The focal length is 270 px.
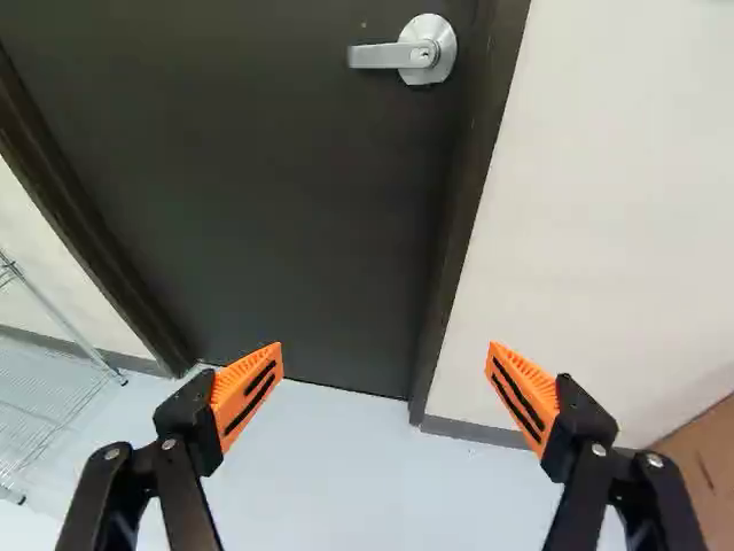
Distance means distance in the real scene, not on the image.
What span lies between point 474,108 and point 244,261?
0.616 meters

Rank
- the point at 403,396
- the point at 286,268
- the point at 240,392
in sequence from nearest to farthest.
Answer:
1. the point at 240,392
2. the point at 286,268
3. the point at 403,396

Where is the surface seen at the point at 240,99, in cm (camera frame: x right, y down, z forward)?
(-23.4, -32.3, 46.9)

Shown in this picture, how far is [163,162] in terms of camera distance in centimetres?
57.6

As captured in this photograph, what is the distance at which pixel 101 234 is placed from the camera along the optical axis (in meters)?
0.730

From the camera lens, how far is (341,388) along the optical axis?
3.527 feet

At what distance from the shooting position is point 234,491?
831mm

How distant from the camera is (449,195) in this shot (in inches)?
18.39

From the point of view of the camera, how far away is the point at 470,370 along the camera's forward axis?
0.703 metres

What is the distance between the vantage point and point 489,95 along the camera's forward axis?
0.334 metres

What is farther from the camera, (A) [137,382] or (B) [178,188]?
(A) [137,382]

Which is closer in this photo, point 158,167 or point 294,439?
point 158,167

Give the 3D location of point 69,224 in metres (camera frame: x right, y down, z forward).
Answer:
(-0.774, -0.157, 0.673)

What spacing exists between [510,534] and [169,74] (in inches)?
52.22

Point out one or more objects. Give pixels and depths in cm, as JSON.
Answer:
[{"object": "handle", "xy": [403, 54], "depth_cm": 35.2}]

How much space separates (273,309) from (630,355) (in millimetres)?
878

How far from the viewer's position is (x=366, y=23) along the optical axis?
0.376 meters

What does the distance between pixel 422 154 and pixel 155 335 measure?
1063 mm
